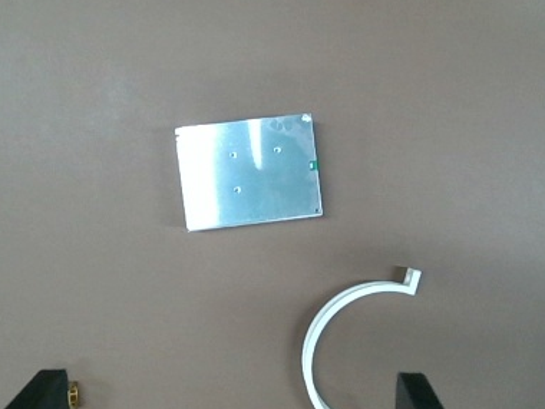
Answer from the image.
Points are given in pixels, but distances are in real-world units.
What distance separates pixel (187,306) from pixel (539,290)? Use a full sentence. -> The distance of pixel (187,306) from pixel (539,290) is about 37.1 cm.
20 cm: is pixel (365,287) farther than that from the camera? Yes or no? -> Yes.
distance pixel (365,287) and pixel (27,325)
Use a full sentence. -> As the crow flies, pixel (365,287) to pixel (27,325) is 34.3 cm.
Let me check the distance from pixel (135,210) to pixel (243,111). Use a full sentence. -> Measured in 3D, the distance from pixel (135,210) to pixel (243,111) is 14.8 cm.
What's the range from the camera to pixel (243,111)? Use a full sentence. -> Along the camera's viewing axis, pixel (243,111) is 56.5 cm out.
